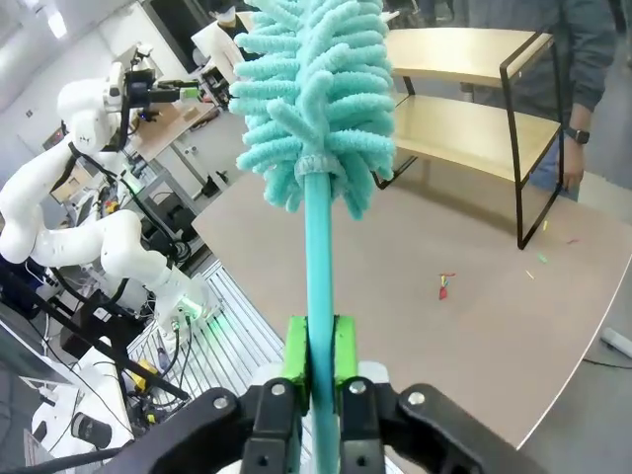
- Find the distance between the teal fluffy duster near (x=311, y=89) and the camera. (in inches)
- I'd say 5 in.
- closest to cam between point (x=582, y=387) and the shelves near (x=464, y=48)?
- Should be the shelves near (x=464, y=48).
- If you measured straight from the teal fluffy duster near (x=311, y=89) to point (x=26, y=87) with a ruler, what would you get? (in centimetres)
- ~638 cm
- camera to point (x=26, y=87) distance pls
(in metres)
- Depth: 3.90 m.
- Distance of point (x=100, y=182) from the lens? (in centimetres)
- 283 cm or so.
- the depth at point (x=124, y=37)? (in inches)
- Depth: 174 in.
